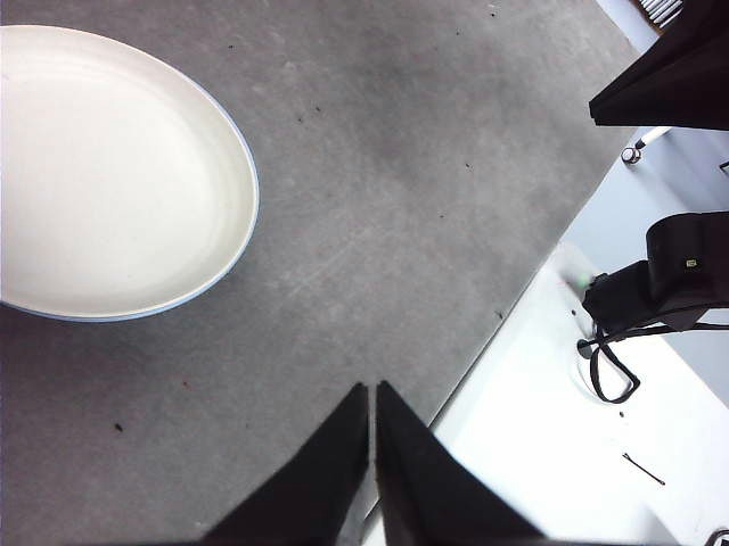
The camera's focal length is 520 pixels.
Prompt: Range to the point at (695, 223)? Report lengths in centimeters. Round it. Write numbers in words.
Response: forty-three centimetres

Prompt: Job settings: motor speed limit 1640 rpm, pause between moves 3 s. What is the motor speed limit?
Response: 1640 rpm

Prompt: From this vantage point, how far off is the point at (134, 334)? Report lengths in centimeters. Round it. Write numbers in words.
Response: thirty-two centimetres

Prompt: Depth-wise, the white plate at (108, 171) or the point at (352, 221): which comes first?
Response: the white plate at (108, 171)

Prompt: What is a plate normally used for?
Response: It is used for serving or holding food.

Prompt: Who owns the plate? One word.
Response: Unknown

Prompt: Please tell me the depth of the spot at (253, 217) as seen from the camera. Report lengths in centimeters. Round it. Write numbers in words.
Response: thirty-two centimetres

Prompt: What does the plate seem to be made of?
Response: Glazed ceramic or enamel

